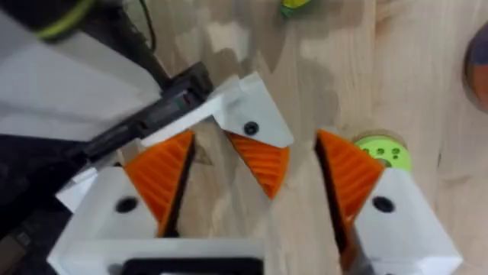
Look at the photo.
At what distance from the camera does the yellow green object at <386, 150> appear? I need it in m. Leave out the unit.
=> 0.364
